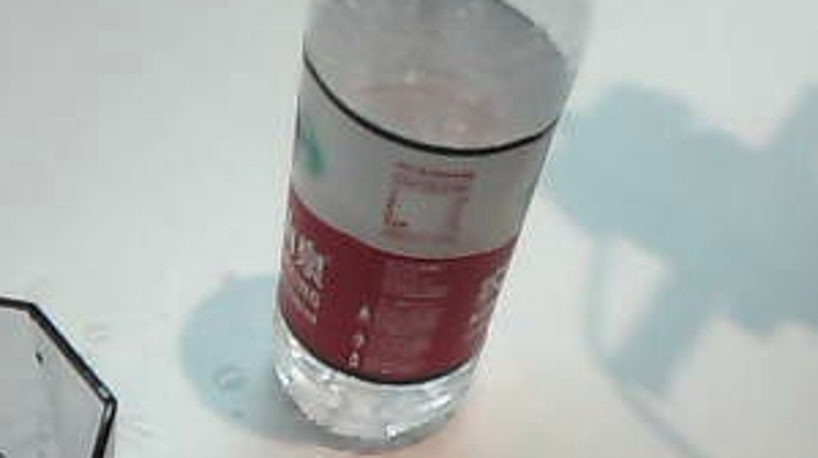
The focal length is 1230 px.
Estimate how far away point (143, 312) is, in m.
0.400
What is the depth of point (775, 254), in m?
0.471
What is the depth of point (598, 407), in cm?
41.0
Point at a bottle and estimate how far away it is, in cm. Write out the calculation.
Position in the image: (448, 12)
Opposite edges: (307, 63), (564, 97)
Size in the image = sqrt((564 - 307)^2 + (97 - 63)^2) = 259 px
Actual size: about 5.9 cm
Depth = focal length * actual size / size in the image = 1230 * 5.9 / 259 = 28.0 cm
